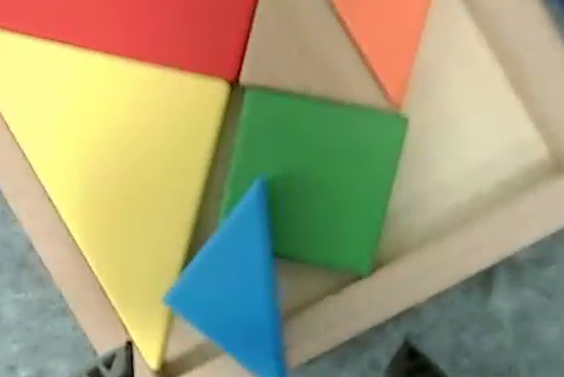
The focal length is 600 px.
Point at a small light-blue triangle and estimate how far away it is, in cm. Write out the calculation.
Location: (237, 293)
Opposite edges: (166, 296), (276, 285)
Span in pixels = √((276 - 166)² + (296 - 285)²) = 111 px
True span ≈ 2.4 cm
Distance from the camera = focal length × true span / span in pixels = 600 × 2.4 / 111 = 13.0 cm
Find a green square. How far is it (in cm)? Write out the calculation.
Location: (331, 179)
Opposite edges: (292, 260), (327, 99)
Span in pixels = √((327 - 292)² + (260 - 99)²) = 165 px
True span ≈ 3.4 cm
Distance from the camera = focal length × true span / span in pixels = 600 × 3.4 / 165 = 12.4 cm
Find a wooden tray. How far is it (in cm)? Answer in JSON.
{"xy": [445, 244], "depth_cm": 13.0}
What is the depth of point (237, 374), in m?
0.14
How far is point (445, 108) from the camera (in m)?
0.12
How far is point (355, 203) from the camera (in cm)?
12.8
